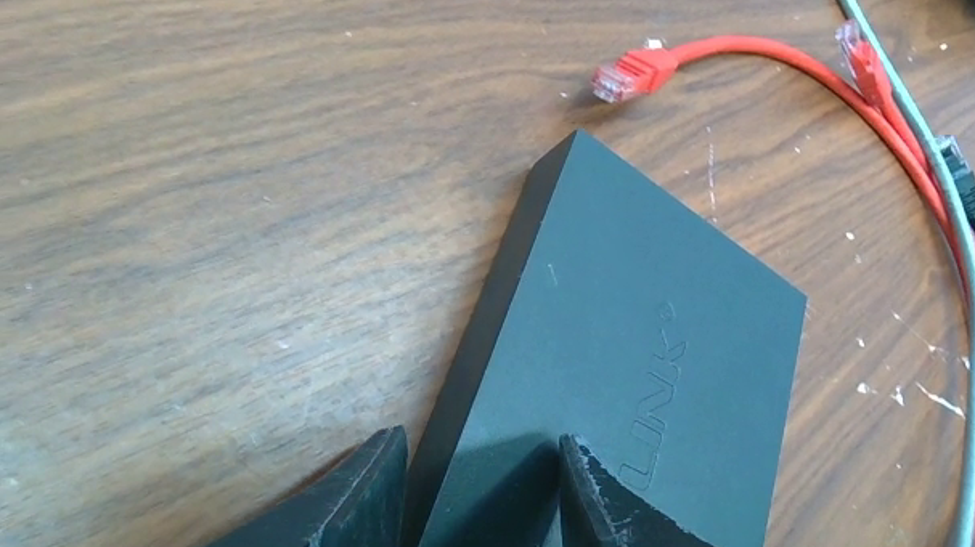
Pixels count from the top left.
With respect to the fingers, the black box at (636, 358) is located on the right.
Along the tool axis, the black box at (636, 358) sits beyond the tool tip by 27 mm.
